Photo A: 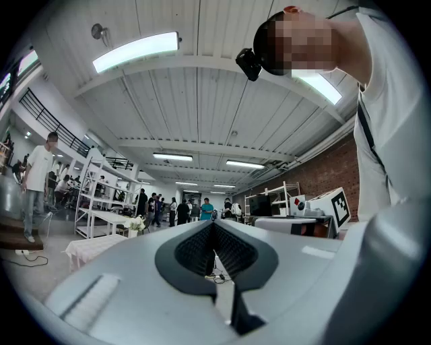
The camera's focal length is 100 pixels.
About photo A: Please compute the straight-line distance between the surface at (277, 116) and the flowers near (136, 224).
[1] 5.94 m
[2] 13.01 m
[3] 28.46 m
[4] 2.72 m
4
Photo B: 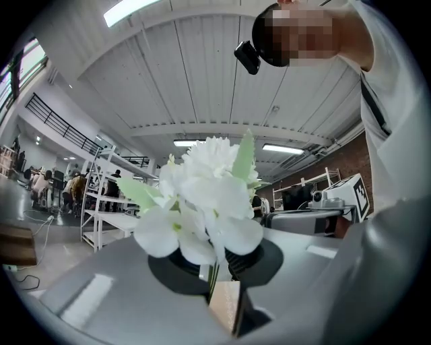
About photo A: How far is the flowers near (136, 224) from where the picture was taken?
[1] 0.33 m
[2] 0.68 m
2
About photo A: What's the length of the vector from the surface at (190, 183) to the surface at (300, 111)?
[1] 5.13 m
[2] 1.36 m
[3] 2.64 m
1
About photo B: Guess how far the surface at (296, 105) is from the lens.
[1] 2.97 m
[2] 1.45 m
2
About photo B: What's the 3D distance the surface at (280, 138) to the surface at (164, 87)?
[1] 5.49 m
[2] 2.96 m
2
